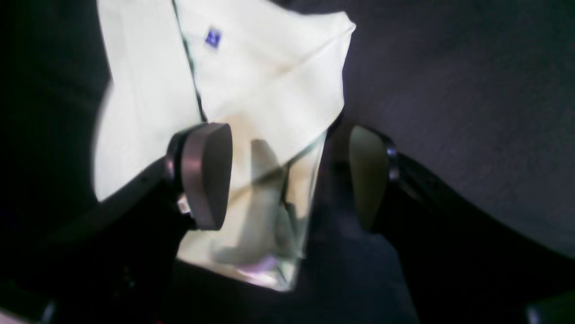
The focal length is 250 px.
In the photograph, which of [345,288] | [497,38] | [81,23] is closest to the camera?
[497,38]

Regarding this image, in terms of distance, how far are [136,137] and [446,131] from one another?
235 mm

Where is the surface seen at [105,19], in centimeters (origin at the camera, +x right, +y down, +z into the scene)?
(-17.4, -13.5, 23.1)

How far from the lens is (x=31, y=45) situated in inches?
11.84

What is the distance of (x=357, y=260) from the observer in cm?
18.7

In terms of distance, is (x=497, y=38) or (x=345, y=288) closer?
(x=497, y=38)

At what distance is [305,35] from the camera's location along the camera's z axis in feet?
0.58

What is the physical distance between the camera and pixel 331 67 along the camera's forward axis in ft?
0.56

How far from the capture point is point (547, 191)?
14.0 centimetres

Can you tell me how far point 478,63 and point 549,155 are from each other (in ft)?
0.21

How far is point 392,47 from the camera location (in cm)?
16.0

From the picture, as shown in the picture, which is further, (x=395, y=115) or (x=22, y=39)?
(x=22, y=39)

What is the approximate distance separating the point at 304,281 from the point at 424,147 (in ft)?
0.46

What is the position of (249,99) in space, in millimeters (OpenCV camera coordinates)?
(-31, -49, 191)

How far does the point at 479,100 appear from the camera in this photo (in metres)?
0.15

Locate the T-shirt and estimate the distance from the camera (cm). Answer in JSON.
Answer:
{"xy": [269, 76], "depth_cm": 18.8}

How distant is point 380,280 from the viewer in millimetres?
182

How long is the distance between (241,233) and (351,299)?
10.1 cm
